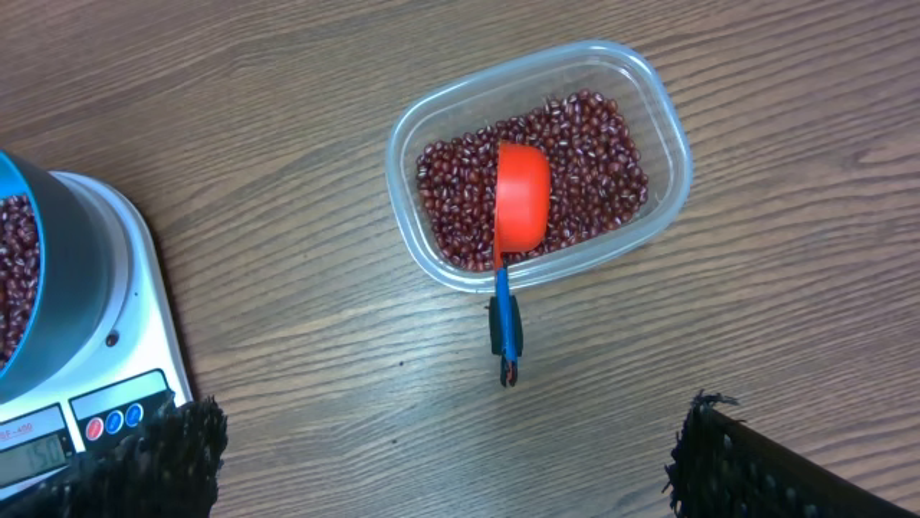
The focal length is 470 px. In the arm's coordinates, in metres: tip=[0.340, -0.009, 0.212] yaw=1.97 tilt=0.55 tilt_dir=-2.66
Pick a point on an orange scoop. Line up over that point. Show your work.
Orange scoop: at (522, 184)
Spot straight below the gripper: (474, 347)
Offset right in the image ~ 0.027 m
Offset up in the image ~ 0.092 m
Image right, in the arm's axes = (cos(yaw), sin(yaw)) = (cos(1.97), sin(1.97)) = (-0.389, 0.921)
Image up, in the arm's axes = (-sin(yaw), cos(yaw)) = (-0.921, -0.389)
Move = offset right * image right + offset up * image up = 0.027 * (-0.389, 0.921) + 0.092 * (-0.921, -0.389) = (-0.095, -0.011) m
Goal = tip + move = (0.340, -0.009) + (-0.095, -0.011) = (0.245, -0.020) m
Distance to move = sqrt((-0.095)**2 + (-0.011)**2) = 0.096 m
Already lined up (within 0.02 m)? 0.096 >= 0.02, so no
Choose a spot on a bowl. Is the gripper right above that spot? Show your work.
Bowl: at (496, 94)
Spot straight below the gripper: (474, 347)
Offset right in the image ~ 0.014 m
Offset up in the image ~ 0.149 m
Image right, in the arm's axes = (cos(yaw), sin(yaw)) = (cos(1.97), sin(1.97)) = (-0.389, 0.921)
Image up, in the arm's axes = (-sin(yaw), cos(yaw)) = (-0.921, -0.389)
Move = offset right * image right + offset up * image up = 0.014 * (-0.389, 0.921) + 0.149 * (-0.921, -0.389) = (-0.143, -0.045) m
Goal = tip + move = (0.340, -0.009) + (-0.143, -0.045) = (0.197, -0.054) m
Distance to move = sqrt((-0.143)**2 + (-0.045)**2) = 0.150 m
Lined up (within 0.02 m)? 0.150 >= 0.02, so no
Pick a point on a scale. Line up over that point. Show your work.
Scale: at (81, 410)
Spot straight below the gripper: (474, 347)
Offset right in the image ~ -0.260 m
Offset up in the image ~ -0.042 m
Image right, in the arm's axes = (cos(yaw), sin(yaw)) = (cos(1.97), sin(1.97)) = (-0.389, 0.921)
Image up, in the arm's axes = (-sin(yaw), cos(yaw)) = (-0.921, -0.389)
Move = offset right * image right + offset up * image up = -0.260 * (-0.389, 0.921) + (-0.042) * (-0.921, -0.389) = (0.140, -0.223) m
Goal = tip + move = (0.340, -0.009) + (0.140, -0.223) = (0.480, -0.232) m
Distance to move = sqrt(0.140**2 + (-0.223)**2) = 0.263 m
Already lined up (within 0.02 m)? 0.263 >= 0.02, so no
